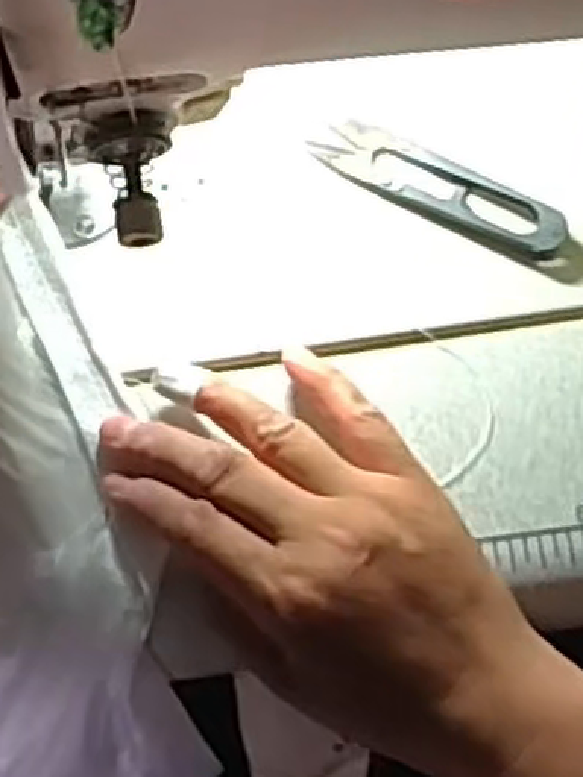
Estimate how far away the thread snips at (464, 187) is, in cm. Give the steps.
Edges: (310, 131), (566, 249)
Real size ≈ 10.3 cm
Size in the image = √((566 − 310)² + (249 − 131)²) = 282 px
Focal length ≈ 1150 px
Distance from the camera = focal length × real size / size in the image = 1150 × 10.3 / 282 = 42.0 cm
